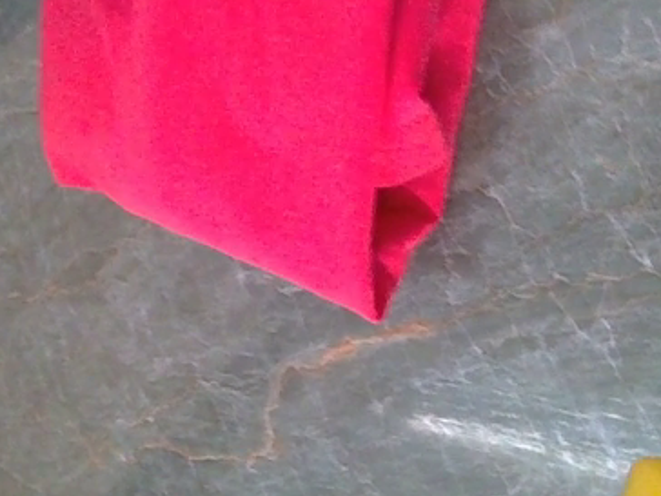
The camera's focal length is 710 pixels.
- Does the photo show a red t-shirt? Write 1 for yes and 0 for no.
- 1
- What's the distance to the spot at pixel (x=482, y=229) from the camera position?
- ~23.3 centimetres
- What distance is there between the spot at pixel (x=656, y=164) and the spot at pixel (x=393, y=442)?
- ~13.7 centimetres
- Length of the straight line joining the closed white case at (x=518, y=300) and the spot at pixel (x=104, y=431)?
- I can't answer that: there isn't a closed white case in the photo.
